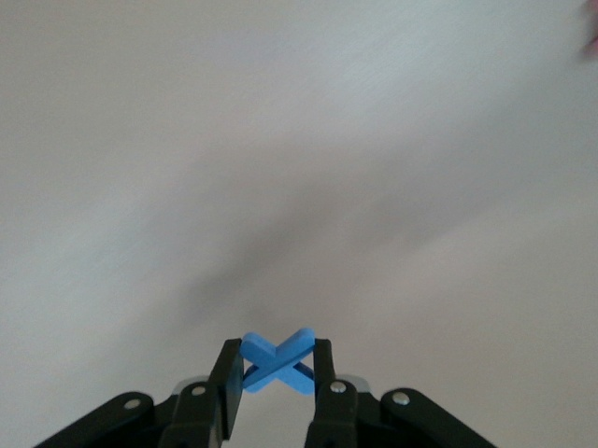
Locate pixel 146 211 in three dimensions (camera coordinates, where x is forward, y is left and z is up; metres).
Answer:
(0.245, 0.105, 0.010)

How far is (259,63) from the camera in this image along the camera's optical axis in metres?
0.217

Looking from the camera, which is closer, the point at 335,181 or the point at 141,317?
the point at 335,181

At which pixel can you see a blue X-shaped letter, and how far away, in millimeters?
[277,359], 154 millimeters

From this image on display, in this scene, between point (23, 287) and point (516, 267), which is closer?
point (516, 267)

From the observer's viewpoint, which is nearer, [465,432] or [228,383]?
[465,432]

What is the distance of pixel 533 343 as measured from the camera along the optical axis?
25.9 cm

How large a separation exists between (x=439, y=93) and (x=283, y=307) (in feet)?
0.571

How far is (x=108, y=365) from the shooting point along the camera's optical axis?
0.280 metres

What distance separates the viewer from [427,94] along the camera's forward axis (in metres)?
0.218

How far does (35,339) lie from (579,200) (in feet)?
1.315

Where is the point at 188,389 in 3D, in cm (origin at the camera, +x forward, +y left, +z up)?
(11.6, 3.6, -5.3)

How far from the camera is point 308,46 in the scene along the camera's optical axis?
21.3 centimetres

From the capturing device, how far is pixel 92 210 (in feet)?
0.809

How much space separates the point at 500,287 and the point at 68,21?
12.79 inches

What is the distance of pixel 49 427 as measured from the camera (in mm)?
299

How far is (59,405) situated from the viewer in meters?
0.293

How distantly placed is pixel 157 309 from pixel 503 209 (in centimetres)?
25.0
